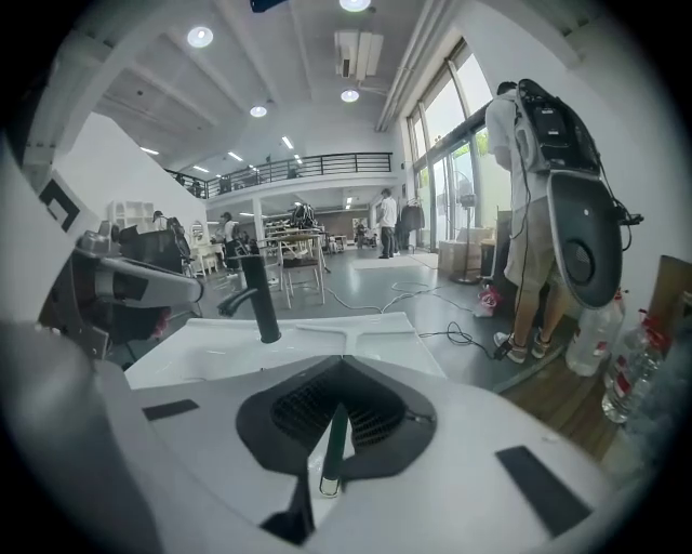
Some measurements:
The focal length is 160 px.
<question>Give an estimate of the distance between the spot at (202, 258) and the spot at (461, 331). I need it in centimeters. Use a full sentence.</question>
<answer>The distance separating the spot at (202, 258) and the spot at (461, 331) is roughly 533.0 centimeters.</answer>
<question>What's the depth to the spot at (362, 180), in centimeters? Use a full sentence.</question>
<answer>The distance between the lens and the spot at (362, 180) is 495.4 centimeters.</answer>
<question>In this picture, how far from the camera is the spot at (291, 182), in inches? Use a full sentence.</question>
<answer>In camera coordinates, the spot at (291, 182) has a depth of 193.0 inches.</answer>
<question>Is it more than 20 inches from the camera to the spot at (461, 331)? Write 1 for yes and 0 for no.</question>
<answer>1</answer>
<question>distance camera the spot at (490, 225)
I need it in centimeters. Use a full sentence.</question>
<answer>Relative to the camera, the spot at (490, 225) sits at a depth of 210.3 centimeters.</answer>
